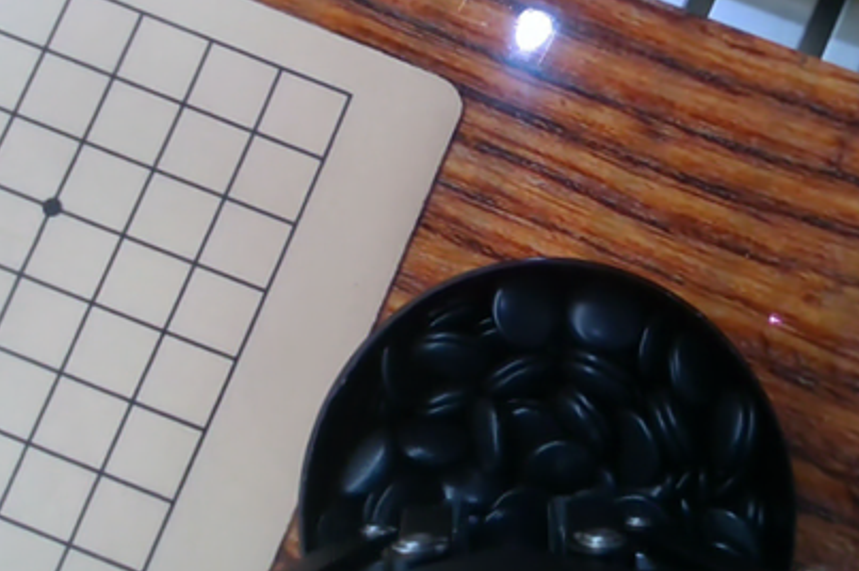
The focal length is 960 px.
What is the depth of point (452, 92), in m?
0.309
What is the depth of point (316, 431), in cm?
24.9
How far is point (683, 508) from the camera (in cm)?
25.8
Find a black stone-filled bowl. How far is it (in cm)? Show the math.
Pixel: (546, 384)
Edges: (326, 399), (773, 420)
Size in the image = √((773 − 326)² + (420 − 399)²) = 447 px
True size ≈ 11.8 cm
Depth = focal length × true size ÷ size in the image = 960 × 11.8 ÷ 447 = 25.3 cm
